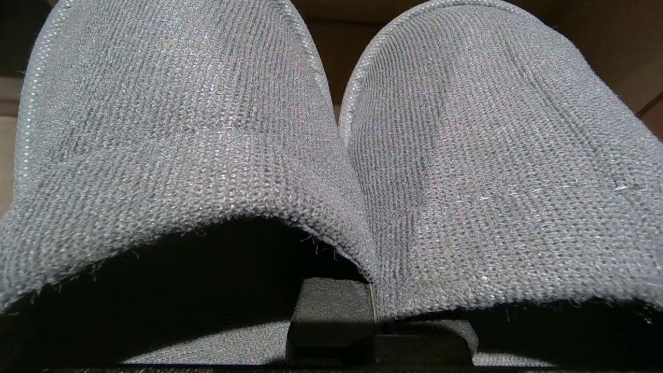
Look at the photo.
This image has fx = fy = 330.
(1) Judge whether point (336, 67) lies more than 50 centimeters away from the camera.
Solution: Yes
